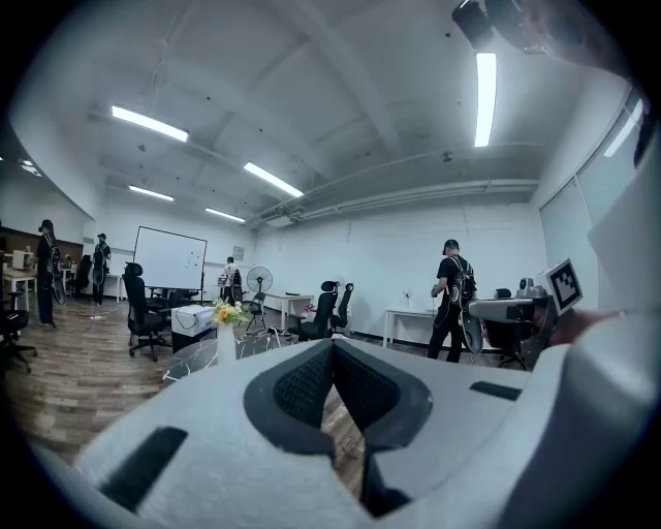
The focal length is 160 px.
Measured in 3D, the distance from the spot at pixel x=187, y=247 to the spot at pixel x=346, y=164 is 354 centimeters.
The camera is separated from the spot at pixel x=187, y=247 by 208 centimeters.
As the crow flies, the spot at pixel x=374, y=337 to the spot at pixel x=198, y=165 is 540 centimeters.
The spot at pixel x=269, y=132 and the spot at pixel x=272, y=139 sit about 18 centimeters from each other.
Of the spot at pixel x=374, y=337 and the spot at pixel x=269, y=132, nearest the camera position is the spot at pixel x=269, y=132.
